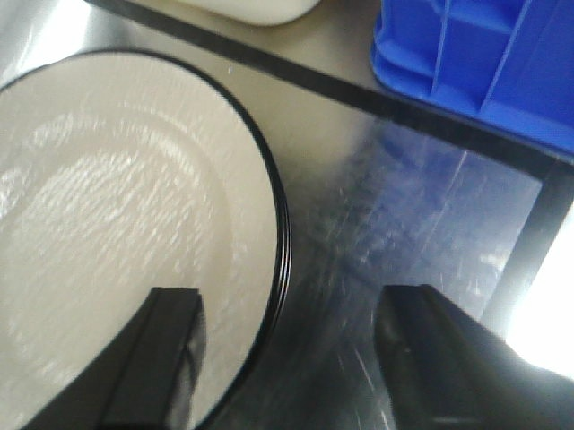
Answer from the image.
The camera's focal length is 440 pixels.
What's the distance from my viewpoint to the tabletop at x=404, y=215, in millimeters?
246

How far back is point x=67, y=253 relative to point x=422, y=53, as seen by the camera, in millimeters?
39

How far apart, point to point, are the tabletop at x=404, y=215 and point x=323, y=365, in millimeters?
92

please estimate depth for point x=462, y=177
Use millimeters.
245

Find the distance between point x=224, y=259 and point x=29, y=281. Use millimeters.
122

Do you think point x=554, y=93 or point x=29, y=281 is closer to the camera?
point x=554, y=93

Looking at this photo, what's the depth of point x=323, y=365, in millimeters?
232

